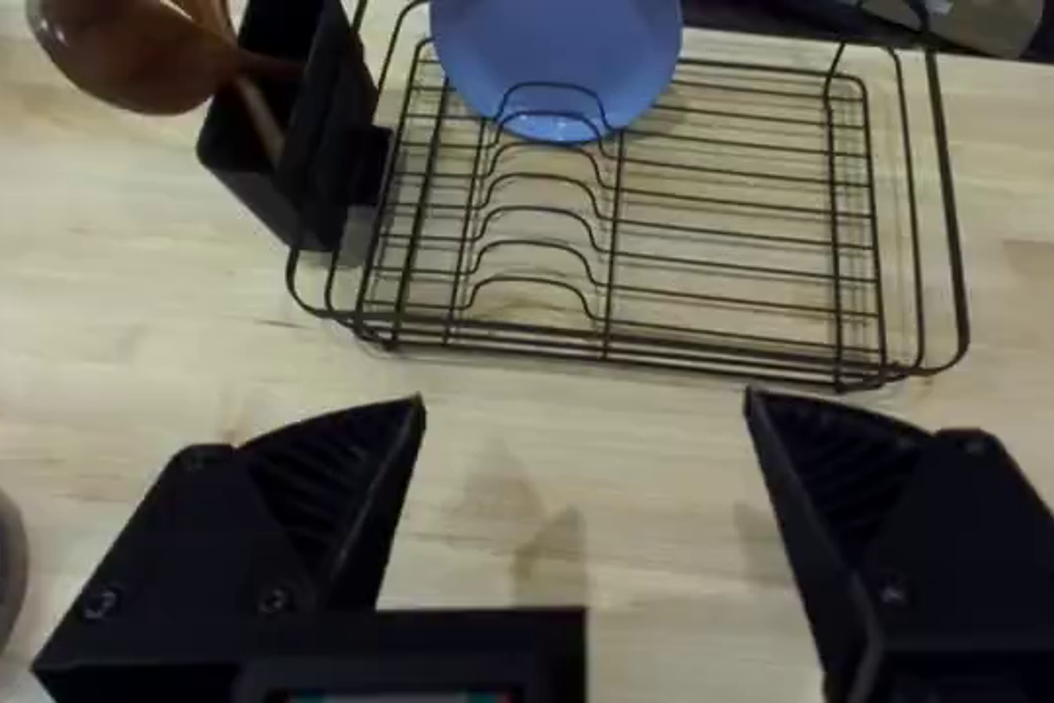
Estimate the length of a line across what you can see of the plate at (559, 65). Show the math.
Real size ≈ 16.7 cm
Edge pixels: (445, 71), (674, 71)
Size in pixels = 674 − 445 = 229 px
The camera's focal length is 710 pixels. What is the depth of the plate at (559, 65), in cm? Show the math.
Distance from the camera = focal length × real size ÷ size in pixels = 710 × 16.7 ÷ 229 = 51.8 cm
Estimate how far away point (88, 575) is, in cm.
44.4
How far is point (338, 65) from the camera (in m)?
0.47
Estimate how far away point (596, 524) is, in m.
0.46
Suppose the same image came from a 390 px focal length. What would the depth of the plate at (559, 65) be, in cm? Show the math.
Distance from the camera = focal length × real size ÷ size in pixels = 390 × 16.7 ÷ 229 = 28.4 cm
